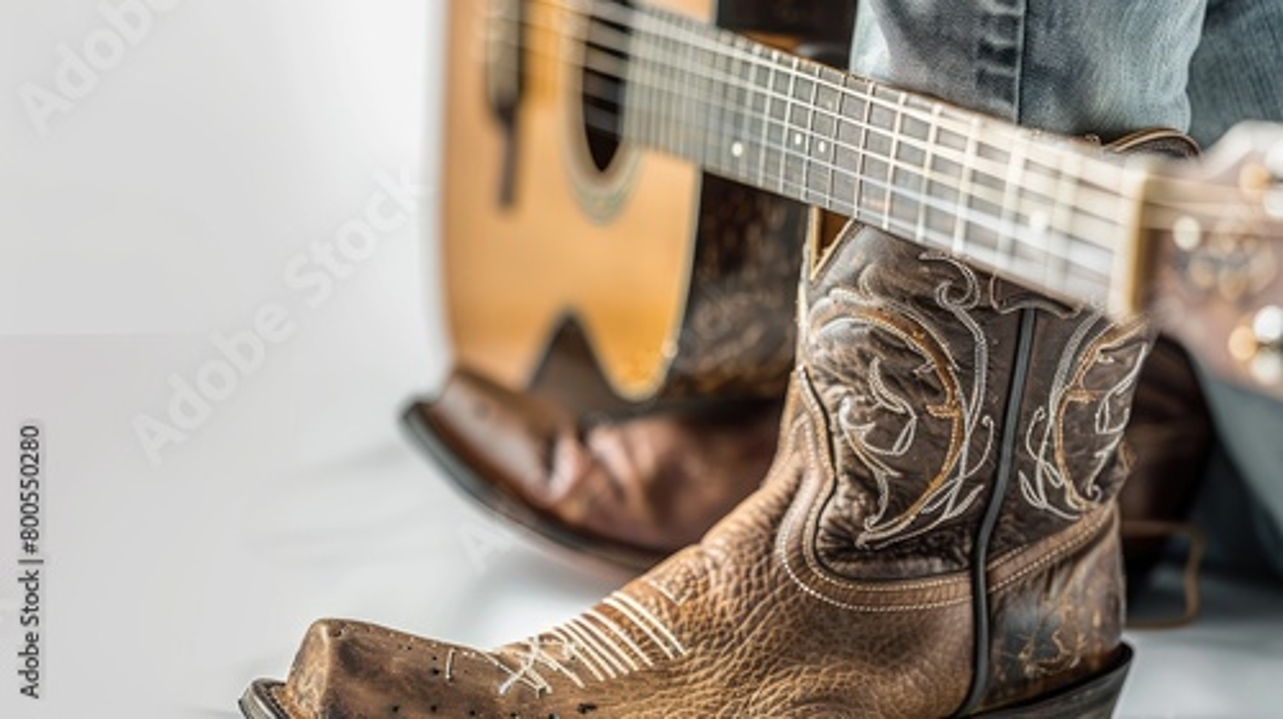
what is distance of the brown leather boot at x=599, y=466 to the camera 1.31 meters
Range to the spot at pixel x=142, y=517? 1.32 meters
does the camera sit more than 0.75 meters from the spot at pixel x=883, y=573 yes
Quick one: depth of the spot at pixel x=173, y=314? 1.50 meters
depth from camera for the spot at pixel x=388, y=383 1.59 meters
How far is the spot at pixel x=173, y=314 away from the brown leather boot at x=599, y=466? 0.31 meters
